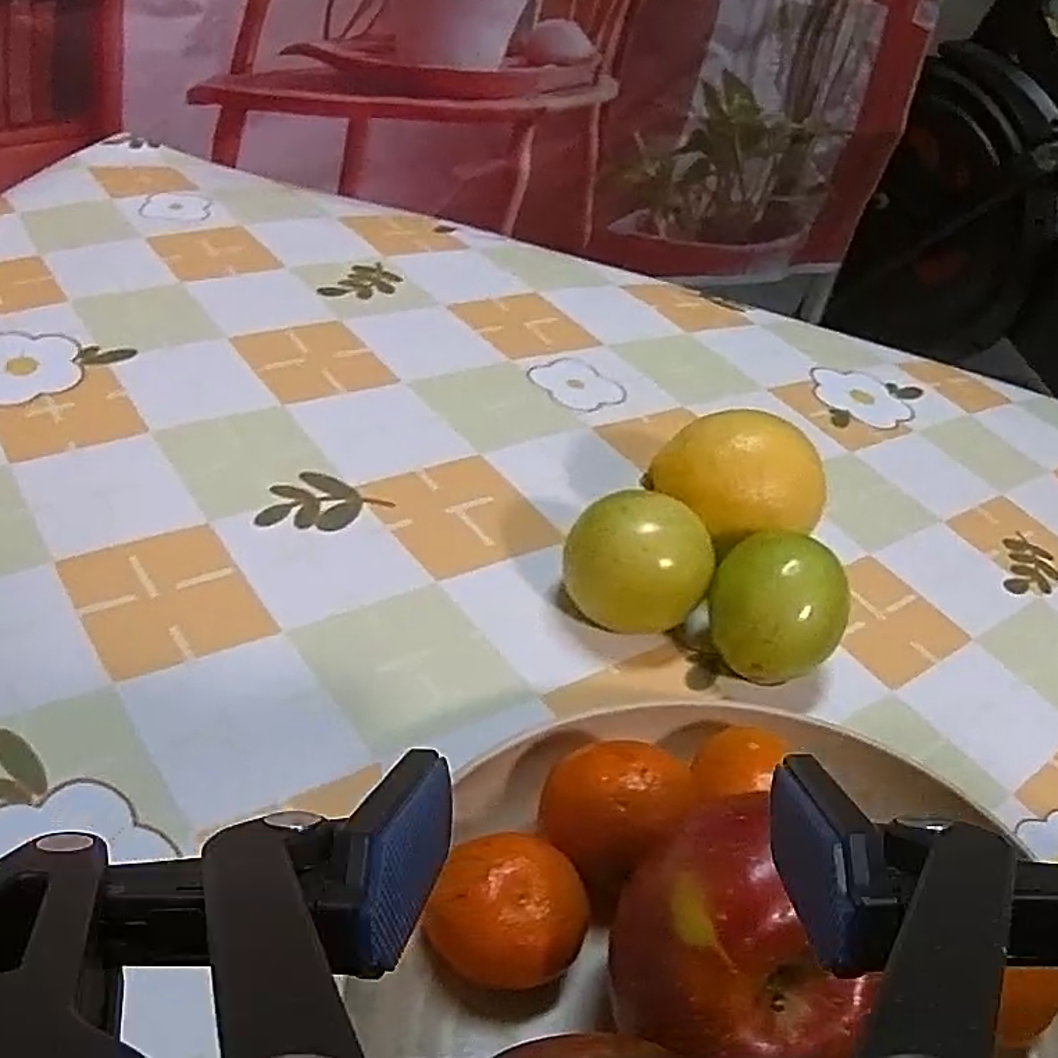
### Suppose the image is mirrored so that its left and right trade places. Is the lemon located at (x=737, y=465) then on the right or left side?
Left

### If the gripper always grabs whichever remaining object is closest to the camera, would it grab the lemon later than the red apple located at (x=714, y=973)?
Yes

### A hand reaching in from which edge of the photo is more likely to knock the red apple, right or left?
Right

